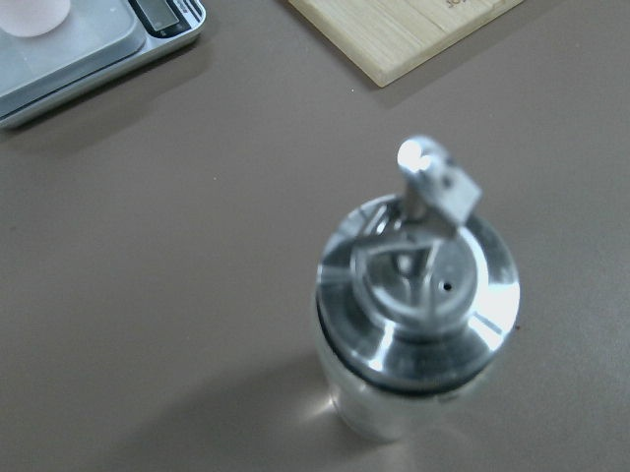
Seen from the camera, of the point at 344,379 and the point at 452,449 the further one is the point at 452,449.
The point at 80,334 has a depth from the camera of 28.9 centimeters.
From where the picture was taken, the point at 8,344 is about 29.0 centimeters away.
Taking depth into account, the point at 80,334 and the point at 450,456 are 23.3 centimeters apart.
